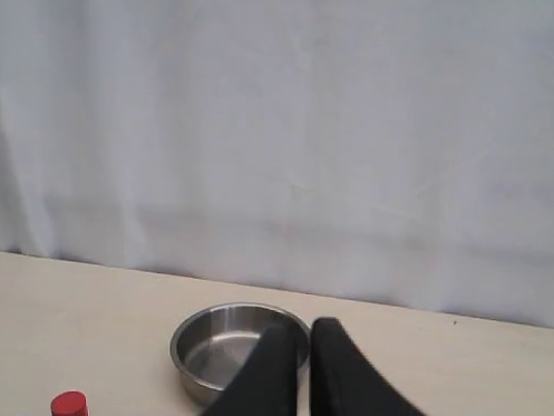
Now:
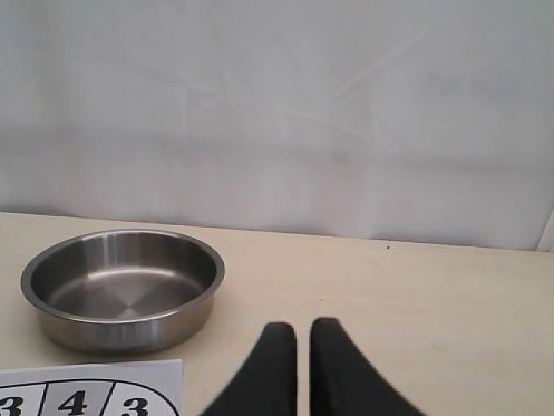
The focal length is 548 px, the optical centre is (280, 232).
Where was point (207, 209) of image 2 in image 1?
[302, 278]
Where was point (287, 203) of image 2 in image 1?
[368, 278]
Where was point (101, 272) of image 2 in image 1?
[222, 336]
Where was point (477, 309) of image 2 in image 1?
[526, 391]
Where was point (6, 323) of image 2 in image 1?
[157, 377]
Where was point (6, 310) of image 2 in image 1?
[156, 365]
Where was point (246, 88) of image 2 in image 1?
[339, 189]
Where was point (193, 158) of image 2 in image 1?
[293, 239]
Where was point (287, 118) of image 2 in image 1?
[371, 213]
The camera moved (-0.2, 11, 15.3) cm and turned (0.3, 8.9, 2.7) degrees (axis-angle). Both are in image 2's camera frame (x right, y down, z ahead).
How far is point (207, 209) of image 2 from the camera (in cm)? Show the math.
In image 1: (302, 278)
Lens distortion: small
Corrected for the turn = (302, 278) rotated by (-0.3, -8.9, -2.7) degrees = (219, 282)
Parallax in y = 282 - 209 = 73 px
Pixels from centre = 282 - 232 = 50 px
Depth = (focal length * move down - pixels from centre * move ahead) / parallax = (548 * 11 - 50 * 15.3) / 73 = (6028 - 765) / 73 = 5263 / 73 = 72.1 cm
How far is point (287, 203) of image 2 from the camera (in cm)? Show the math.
In image 1: (368, 278)
Lens distortion: small
Corrected for the turn = (368, 278) rotated by (-0.3, -8.9, -2.7) degrees = (284, 278)
Parallax in y = 278 - 203 = 75 px
Pixels from centre = 278 - 232 = 46 px
Depth = (focal length * move down - pixels from centre * move ahead) / parallax = (548 * 11 - 46 * 15.3) / 75 = (6028 - 703.8) / 75 = 5324.2 / 75 = 71.0 cm
